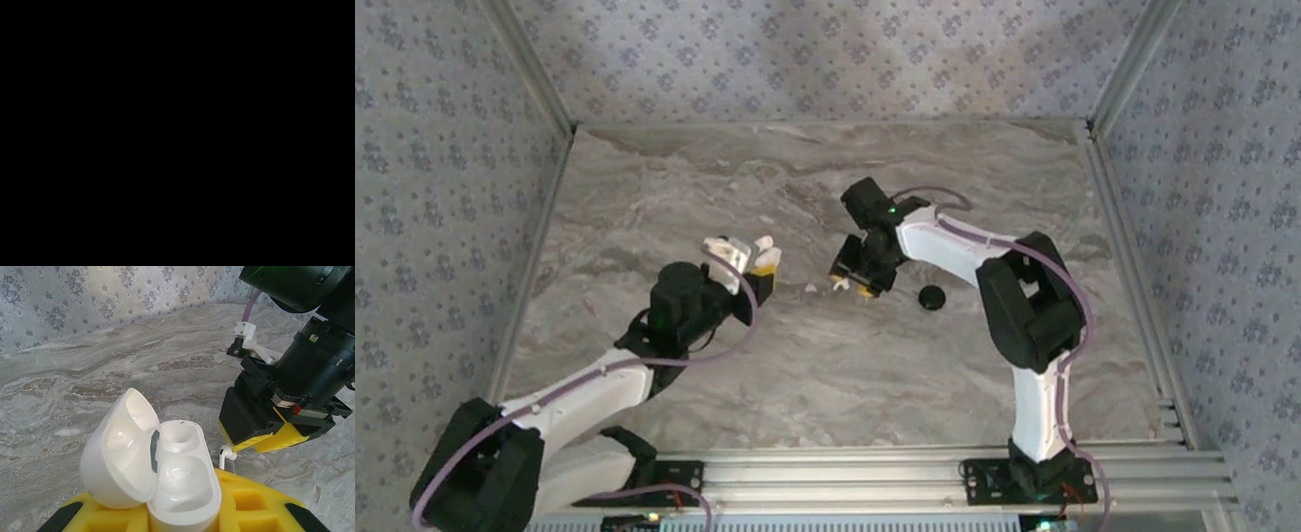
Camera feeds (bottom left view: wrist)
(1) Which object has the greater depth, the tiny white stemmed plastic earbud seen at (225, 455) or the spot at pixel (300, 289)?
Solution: tiny white stemmed plastic earbud seen at (225, 455)
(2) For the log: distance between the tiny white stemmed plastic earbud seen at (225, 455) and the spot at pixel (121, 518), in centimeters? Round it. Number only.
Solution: 21
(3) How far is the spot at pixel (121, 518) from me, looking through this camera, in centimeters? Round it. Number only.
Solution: 6
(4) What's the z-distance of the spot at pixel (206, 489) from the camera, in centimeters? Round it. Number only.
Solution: 7
